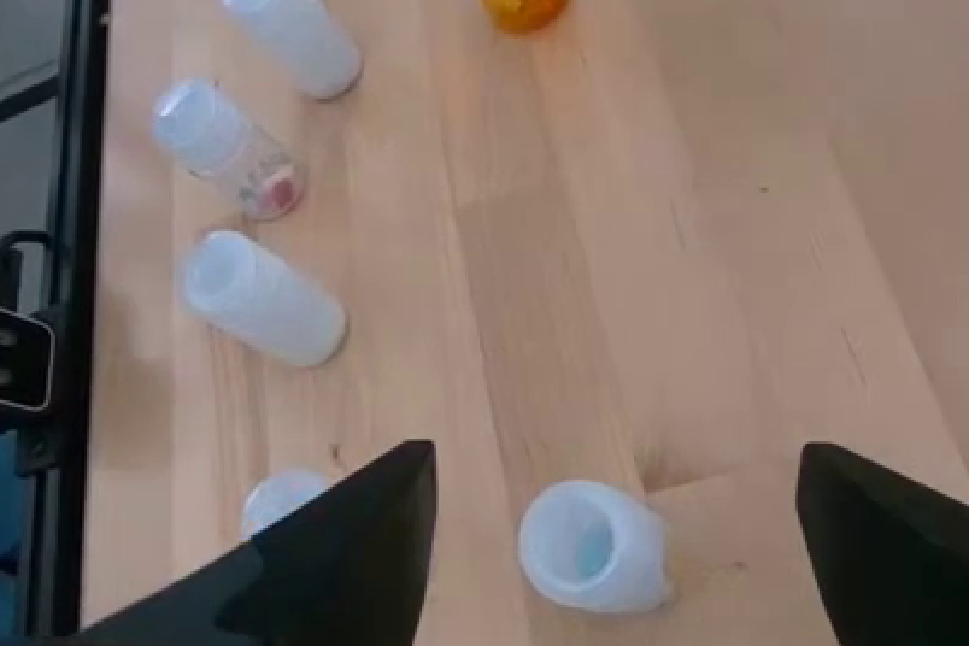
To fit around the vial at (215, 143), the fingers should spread 29 millimeters.
